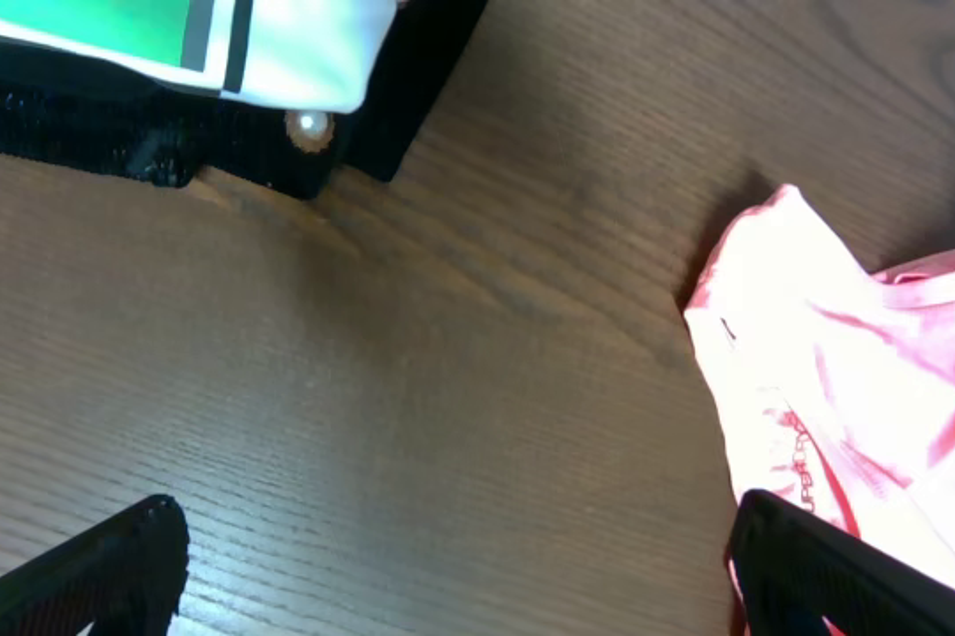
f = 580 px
what sideways move puts the gripper in line with the pink cloth at (855, 361)?
Options: 9.1 inches right | 9.1 inches left

9.1 inches right

Along the gripper's pointing direction, how far is the fingertip plane from the pink cloth at (855, 361)?
Options: 4.8 inches | 8.3 inches

8.3 inches

